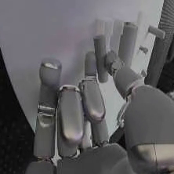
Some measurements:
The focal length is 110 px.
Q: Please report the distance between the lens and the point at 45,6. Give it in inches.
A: 3.4 inches
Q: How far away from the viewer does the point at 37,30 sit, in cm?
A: 9.2 centimeters
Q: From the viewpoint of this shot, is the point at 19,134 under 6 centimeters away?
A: nope
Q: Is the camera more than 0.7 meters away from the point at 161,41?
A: nope
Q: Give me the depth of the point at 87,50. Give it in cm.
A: 14.0 centimeters
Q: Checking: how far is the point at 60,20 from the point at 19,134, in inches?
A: 4.9 inches
